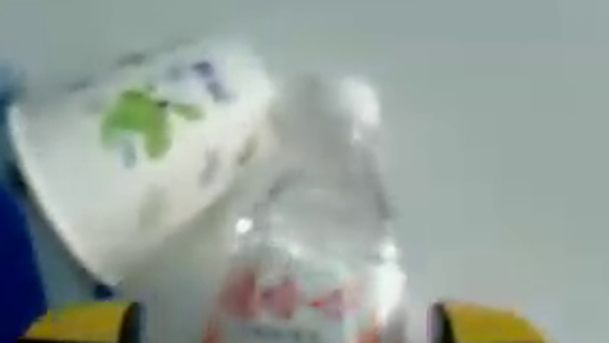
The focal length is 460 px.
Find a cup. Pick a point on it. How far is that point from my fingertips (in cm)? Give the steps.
Where the fingertips would meet: pixel (315, 293), depth: about 12.8 cm
Cup: pixel (121, 159), depth: about 12.7 cm
Forward = object depth - fingertip depth = 12.7 - 12.8 = -0.1 cm
Right of the fingertips: about -5.7 cm
Down from the fingertips: about -4.0 cm
Distance = sqrt(forward^2 + right^2 + down^2) = sqrt((-0.1)^2 + (-5.7)^2 + (-4.0)^2) = 7.0 cm
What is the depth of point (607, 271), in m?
0.135
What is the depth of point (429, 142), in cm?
17.8
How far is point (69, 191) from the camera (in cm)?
11.9
